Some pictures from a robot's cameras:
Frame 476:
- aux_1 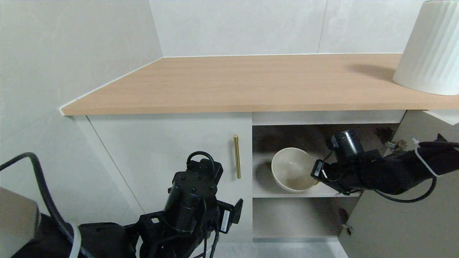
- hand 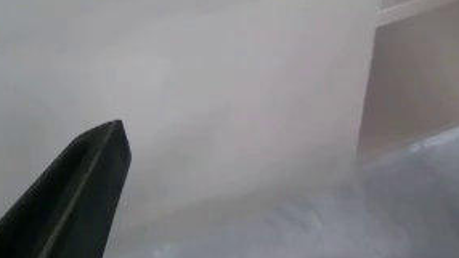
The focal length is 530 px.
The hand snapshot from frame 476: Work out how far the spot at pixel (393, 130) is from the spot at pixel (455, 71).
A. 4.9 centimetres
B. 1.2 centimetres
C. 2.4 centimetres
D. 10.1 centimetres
D
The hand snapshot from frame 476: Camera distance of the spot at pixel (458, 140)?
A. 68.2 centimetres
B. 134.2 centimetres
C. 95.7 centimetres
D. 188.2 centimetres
A
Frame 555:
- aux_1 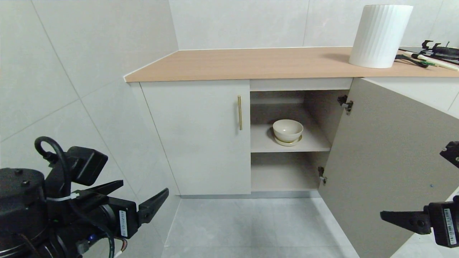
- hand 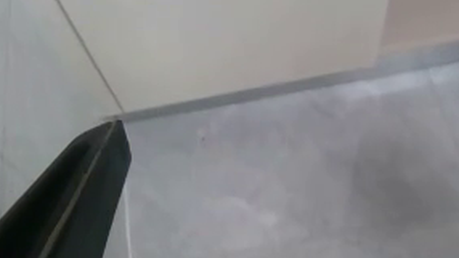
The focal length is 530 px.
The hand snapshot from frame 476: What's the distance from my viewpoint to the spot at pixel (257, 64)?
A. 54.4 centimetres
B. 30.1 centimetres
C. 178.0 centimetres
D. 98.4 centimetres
B
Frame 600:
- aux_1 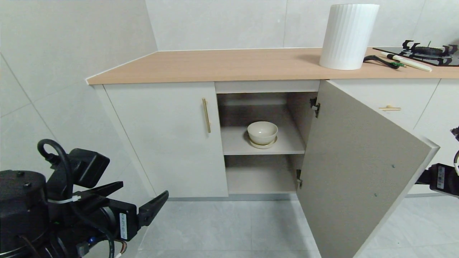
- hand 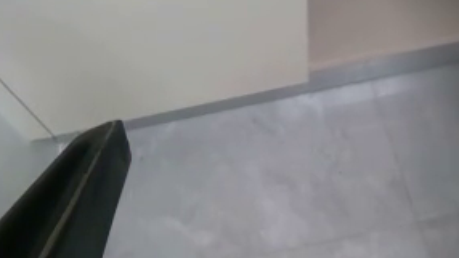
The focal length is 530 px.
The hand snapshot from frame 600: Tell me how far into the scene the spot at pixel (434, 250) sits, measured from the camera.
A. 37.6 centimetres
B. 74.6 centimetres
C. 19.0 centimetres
B
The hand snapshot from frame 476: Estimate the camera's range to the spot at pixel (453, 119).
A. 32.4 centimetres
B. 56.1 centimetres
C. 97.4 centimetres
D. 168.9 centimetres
B
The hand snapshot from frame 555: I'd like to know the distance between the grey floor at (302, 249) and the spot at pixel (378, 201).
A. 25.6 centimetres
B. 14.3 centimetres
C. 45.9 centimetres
B
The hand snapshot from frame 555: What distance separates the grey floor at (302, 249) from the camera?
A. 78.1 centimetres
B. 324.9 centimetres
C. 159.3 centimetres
A
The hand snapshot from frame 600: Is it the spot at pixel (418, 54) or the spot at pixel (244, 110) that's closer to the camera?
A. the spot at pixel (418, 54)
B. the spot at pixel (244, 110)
A
